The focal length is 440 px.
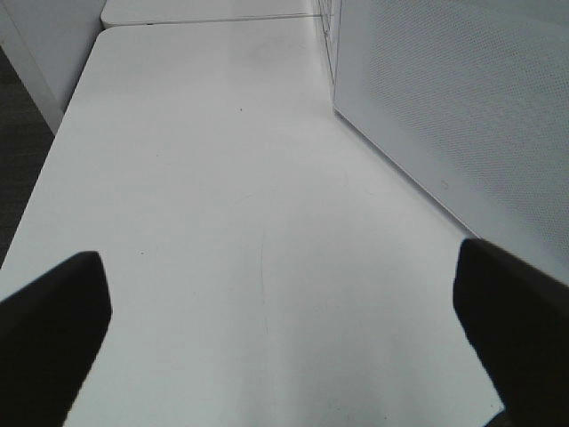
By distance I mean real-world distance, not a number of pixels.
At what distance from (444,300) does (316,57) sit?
385 millimetres

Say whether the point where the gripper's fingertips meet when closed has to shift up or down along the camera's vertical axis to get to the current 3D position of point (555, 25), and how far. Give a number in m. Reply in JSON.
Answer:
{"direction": "up", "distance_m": 0.132}

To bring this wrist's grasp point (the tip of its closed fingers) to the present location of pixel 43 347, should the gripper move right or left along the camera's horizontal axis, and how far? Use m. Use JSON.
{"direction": "left", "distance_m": 0.049}

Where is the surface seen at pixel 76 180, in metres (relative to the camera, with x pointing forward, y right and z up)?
(0.489, -0.228, 0.015)

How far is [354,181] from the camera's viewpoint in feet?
1.55

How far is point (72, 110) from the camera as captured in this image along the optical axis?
1.862 feet

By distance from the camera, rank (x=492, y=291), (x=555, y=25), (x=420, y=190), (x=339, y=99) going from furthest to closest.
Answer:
(x=339, y=99) > (x=420, y=190) > (x=555, y=25) > (x=492, y=291)

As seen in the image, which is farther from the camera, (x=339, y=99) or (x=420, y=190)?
(x=339, y=99)

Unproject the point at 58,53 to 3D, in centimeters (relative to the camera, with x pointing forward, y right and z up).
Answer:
(57.4, -29.1, 18.1)

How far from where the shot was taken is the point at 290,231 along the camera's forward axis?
0.43 metres

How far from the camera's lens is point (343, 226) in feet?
1.43

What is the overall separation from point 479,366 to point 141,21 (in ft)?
2.16

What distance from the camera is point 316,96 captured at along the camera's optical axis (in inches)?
22.37

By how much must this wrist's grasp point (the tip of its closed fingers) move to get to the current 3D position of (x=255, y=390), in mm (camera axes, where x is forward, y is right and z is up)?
(219, -21, -120)

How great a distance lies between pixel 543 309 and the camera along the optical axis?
8.7 centimetres

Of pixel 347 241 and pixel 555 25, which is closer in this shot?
pixel 555 25

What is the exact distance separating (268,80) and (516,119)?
34.9cm

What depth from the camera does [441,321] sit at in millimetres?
370

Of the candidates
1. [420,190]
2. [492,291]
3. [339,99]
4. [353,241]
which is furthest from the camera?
[339,99]

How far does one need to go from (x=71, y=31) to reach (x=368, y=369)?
576mm

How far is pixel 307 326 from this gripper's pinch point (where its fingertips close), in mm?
263

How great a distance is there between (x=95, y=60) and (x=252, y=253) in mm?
412

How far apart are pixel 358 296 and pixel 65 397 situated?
31.3 cm

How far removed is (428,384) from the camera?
33.8 cm

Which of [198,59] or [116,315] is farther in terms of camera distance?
[198,59]

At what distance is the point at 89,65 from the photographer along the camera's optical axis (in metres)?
0.63

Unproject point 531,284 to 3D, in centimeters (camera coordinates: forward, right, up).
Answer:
(9.3, 5.2, -1.9)
